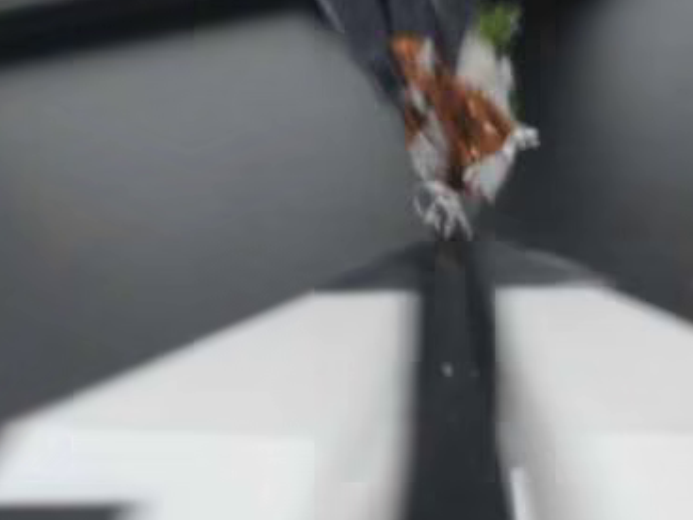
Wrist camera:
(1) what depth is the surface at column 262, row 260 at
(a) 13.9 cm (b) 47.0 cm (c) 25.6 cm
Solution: (b) 47.0 cm
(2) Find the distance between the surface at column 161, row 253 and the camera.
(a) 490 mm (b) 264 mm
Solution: (a) 490 mm
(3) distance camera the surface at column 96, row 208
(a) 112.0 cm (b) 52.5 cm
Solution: (b) 52.5 cm
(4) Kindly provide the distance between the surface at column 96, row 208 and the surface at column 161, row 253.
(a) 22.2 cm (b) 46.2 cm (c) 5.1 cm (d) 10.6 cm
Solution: (c) 5.1 cm
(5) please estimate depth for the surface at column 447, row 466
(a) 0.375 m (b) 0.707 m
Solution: (a) 0.375 m
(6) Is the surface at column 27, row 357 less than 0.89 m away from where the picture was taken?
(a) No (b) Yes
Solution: (b) Yes
